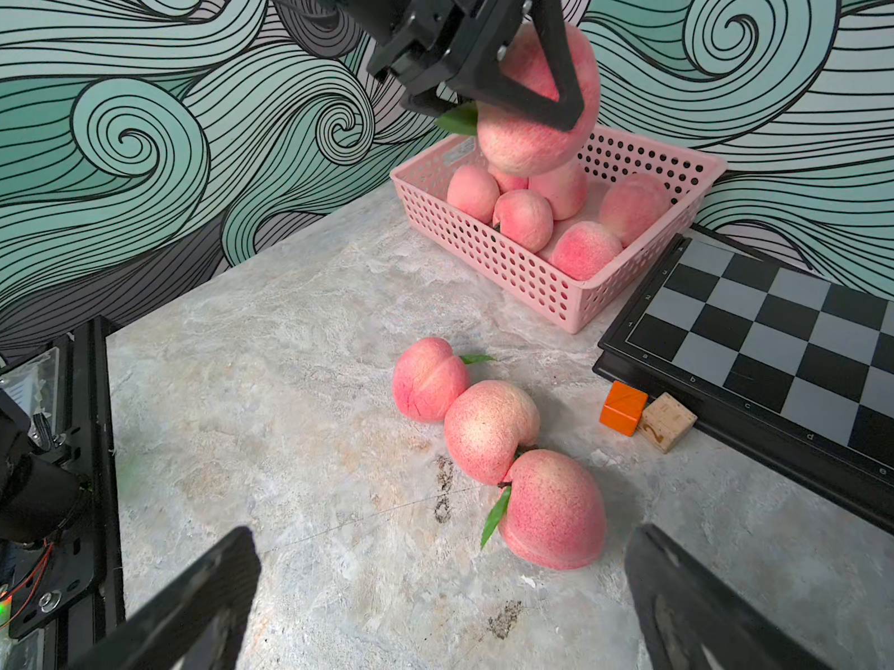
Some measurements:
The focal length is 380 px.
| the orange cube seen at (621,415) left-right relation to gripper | right |
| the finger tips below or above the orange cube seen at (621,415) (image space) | below |
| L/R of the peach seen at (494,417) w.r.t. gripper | right |
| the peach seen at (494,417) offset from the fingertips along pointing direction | 17.3 cm |
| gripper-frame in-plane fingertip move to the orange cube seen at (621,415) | 15.8 cm right, then 11.7 cm down |
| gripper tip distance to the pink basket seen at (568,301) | 32.4 cm |
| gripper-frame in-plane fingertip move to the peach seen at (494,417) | 4.4 cm right, then 9.9 cm down |
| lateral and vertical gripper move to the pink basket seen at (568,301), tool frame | 13.1 cm right, then 5.6 cm down |
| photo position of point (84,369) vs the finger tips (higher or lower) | higher |
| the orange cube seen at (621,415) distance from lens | 32.5 cm |
